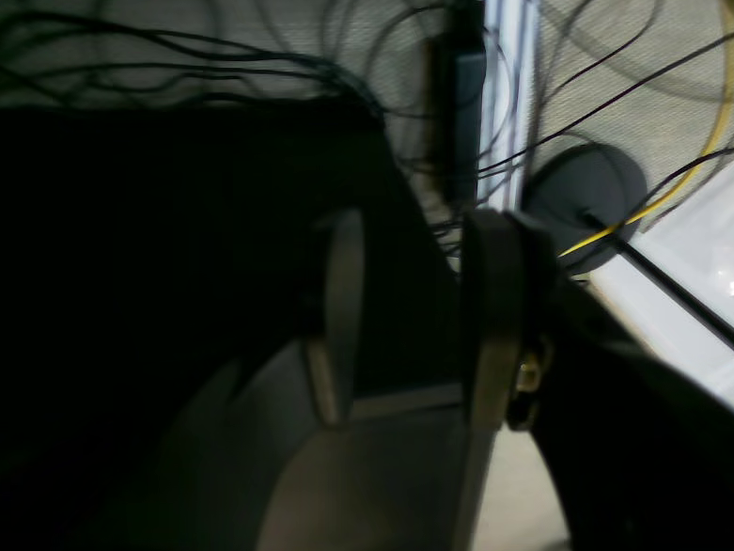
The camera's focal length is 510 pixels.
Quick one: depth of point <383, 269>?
Around 12.4in
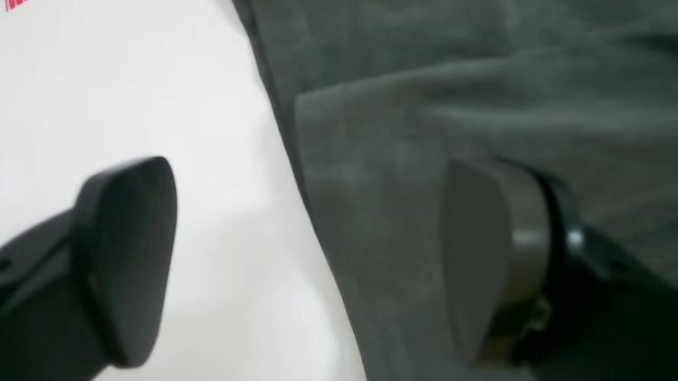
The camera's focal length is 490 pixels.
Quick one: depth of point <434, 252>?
Around 6.4in
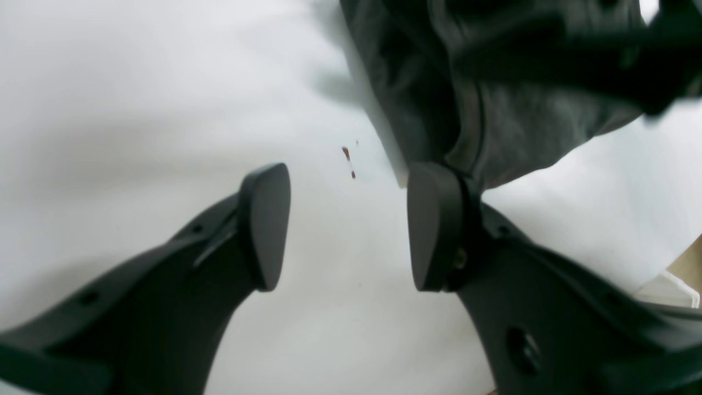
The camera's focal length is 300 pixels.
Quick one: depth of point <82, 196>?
Around 6.7in
